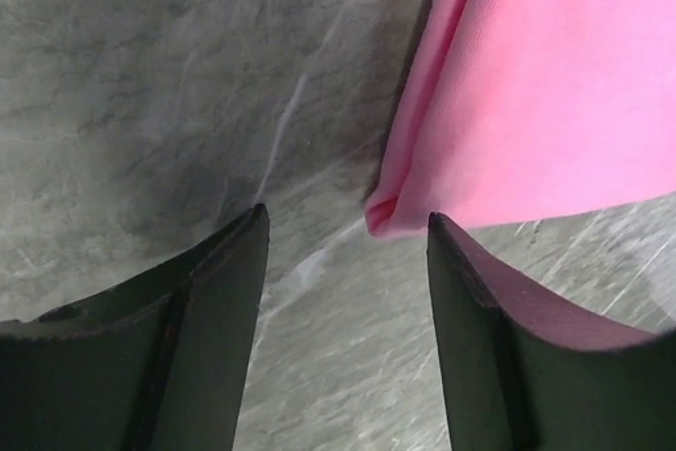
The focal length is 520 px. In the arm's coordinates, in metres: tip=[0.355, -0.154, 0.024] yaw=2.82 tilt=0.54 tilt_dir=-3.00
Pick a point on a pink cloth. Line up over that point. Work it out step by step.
Pink cloth: pixel (605, 52)
Where the gripper would land: (326, 194)
Offset right in the picture ≈ 0.088 m
Offset up in the picture ≈ 0.036 m
Picture right, in the arm's axes = (cos(yaw), sin(yaw)) = (cos(2.82), sin(2.82)) = (-0.949, 0.316)
Picture up, in the arm's axes = (-sin(yaw), cos(yaw)) = (-0.316, -0.949)
Move = offset right · picture right + offset up · picture up = 0.088 · (-0.949, 0.316) + 0.036 · (-0.316, -0.949) = (-0.095, -0.006) m
New position = tip + move = (0.355, -0.154) + (-0.095, -0.006) = (0.260, -0.160) m
Distance to move = √((-0.095)² + (-0.006)²) = 0.095 m
Already lined up (within 0.02 m)? 0.095 ≥ 0.02, so no
